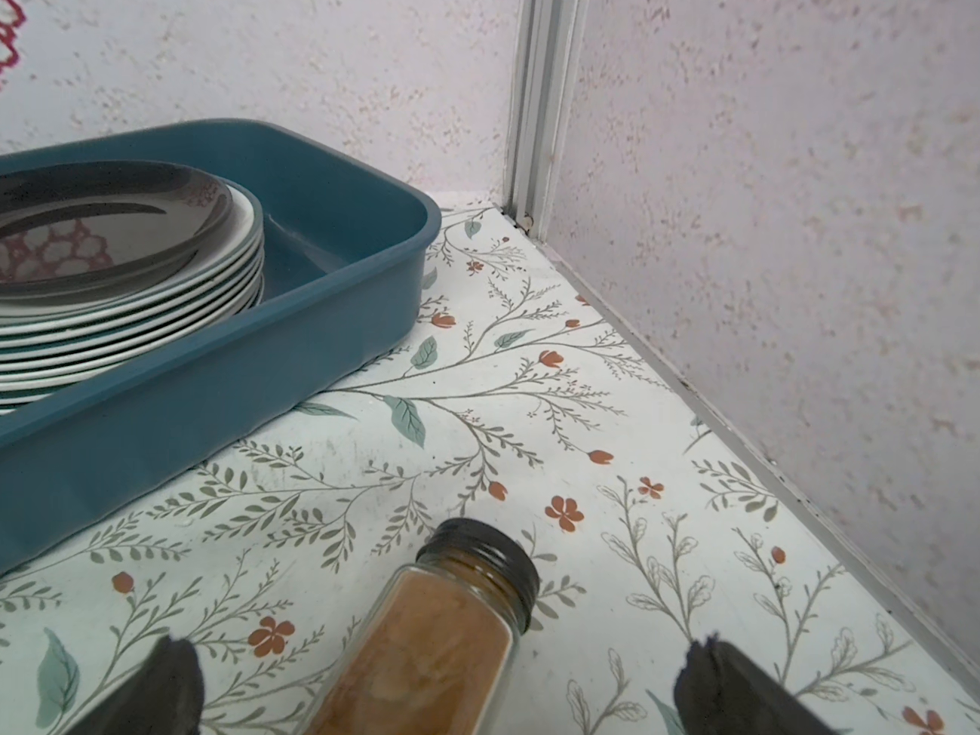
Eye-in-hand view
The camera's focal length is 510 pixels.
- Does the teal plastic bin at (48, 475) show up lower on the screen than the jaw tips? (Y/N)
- N.
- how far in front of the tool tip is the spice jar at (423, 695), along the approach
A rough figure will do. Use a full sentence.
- The axial distance from the jaws to the spice jar at (423, 695) is 2 cm.
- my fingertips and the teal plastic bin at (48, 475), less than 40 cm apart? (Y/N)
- Y
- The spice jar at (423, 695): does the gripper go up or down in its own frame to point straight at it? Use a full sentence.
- For pointing at the spice jar at (423, 695), the required vertical shift in the end effector's frame is down.
